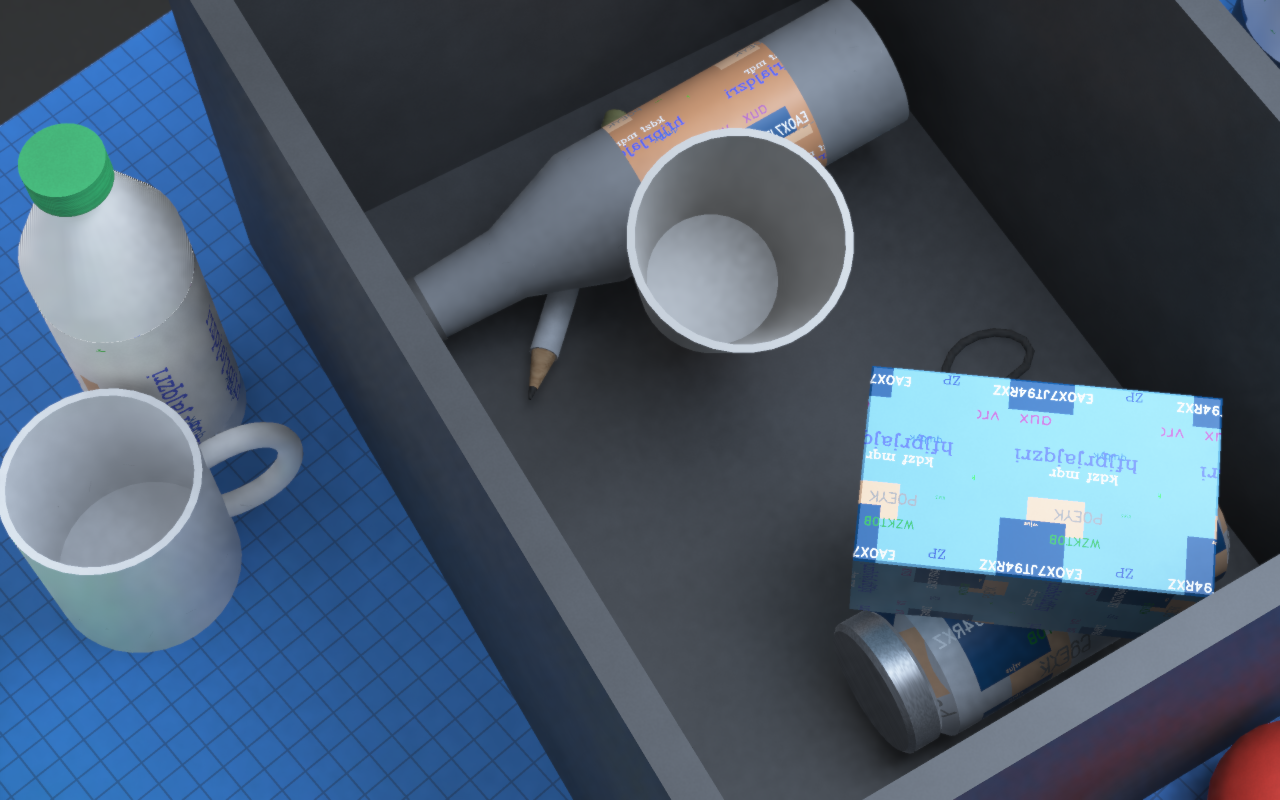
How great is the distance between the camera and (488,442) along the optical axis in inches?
25.15

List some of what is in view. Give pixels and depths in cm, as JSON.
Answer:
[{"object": "bottle", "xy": [596, 179], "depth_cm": 85.4}, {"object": "mug", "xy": [124, 501], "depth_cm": 86.7}]

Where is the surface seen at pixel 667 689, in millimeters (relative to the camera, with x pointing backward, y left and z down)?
(-831, -11, 114)

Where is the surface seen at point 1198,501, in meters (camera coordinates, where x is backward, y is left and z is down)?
(-0.713, -0.189, 0.034)

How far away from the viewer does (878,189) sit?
933 mm

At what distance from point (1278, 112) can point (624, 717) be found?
297mm

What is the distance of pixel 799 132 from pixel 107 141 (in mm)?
318

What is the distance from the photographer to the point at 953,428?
28.64 inches

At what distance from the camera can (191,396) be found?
0.832 metres

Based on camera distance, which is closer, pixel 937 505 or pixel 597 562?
pixel 937 505

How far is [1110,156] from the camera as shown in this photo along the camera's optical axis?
80.3 cm

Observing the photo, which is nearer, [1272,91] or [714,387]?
[1272,91]

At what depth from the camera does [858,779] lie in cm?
81.4

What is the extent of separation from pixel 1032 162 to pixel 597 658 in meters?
0.355

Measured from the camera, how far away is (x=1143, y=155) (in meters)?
0.780

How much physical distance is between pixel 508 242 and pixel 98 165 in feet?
0.638

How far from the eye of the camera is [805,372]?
35.14 inches

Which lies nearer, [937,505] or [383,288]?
[383,288]
